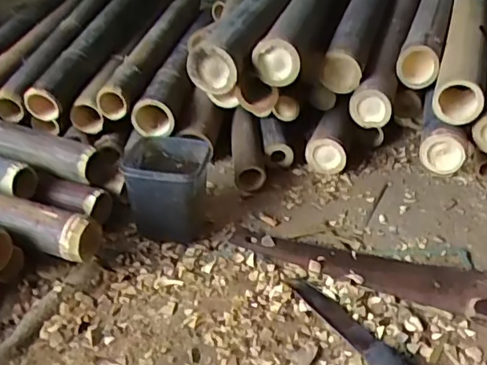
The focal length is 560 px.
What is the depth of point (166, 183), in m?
0.790
